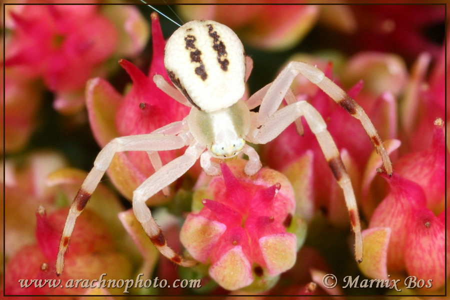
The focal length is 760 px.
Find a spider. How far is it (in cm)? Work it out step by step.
Position in the image: (221, 125)
Endpoints: (76, 195), (338, 88)
Span in pixels = √((338 − 76)² + (195 − 88)²) = 283 px
Actual span ≈ 1.5 cm
Depth = focal length × actual span / span in pixels = 760 × 1.5 / 283 = 4.0 cm
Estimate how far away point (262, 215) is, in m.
0.035
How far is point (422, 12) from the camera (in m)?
0.051
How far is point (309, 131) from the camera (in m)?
0.039
